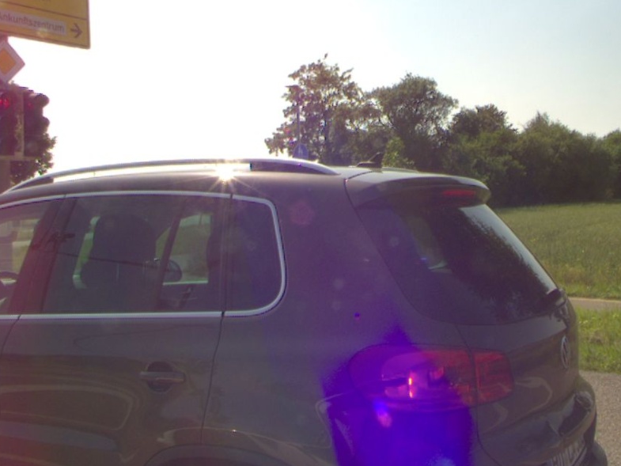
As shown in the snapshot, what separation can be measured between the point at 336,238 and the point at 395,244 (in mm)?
201

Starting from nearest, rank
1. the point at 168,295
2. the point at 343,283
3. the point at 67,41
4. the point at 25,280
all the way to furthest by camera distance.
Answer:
1. the point at 343,283
2. the point at 168,295
3. the point at 25,280
4. the point at 67,41

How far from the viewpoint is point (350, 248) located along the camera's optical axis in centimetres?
235

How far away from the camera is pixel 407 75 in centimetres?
5078

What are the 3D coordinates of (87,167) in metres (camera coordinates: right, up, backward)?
(-0.88, 0.25, -3.05)

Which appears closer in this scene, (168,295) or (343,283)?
(343,283)

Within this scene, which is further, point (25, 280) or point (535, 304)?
point (25, 280)

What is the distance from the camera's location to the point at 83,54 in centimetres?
1518

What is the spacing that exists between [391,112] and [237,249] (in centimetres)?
4546

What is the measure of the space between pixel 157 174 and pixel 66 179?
0.39 m

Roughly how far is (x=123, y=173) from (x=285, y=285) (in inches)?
41.0

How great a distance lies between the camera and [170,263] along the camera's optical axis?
2.66 meters

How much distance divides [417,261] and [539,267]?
0.81 m

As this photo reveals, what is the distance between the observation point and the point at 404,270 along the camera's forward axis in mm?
2251

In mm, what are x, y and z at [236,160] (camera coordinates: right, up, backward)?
(-264, 249, -2745)

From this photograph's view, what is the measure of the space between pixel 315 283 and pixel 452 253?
46 cm

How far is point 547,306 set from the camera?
105 inches

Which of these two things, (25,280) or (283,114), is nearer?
(25,280)

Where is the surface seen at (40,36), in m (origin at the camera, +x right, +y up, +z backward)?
(-5.06, 3.54, -14.50)

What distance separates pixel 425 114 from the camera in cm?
5120

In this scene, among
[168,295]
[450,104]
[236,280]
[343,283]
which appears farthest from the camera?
[450,104]

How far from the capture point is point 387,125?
162 feet

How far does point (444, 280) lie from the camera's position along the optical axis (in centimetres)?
224
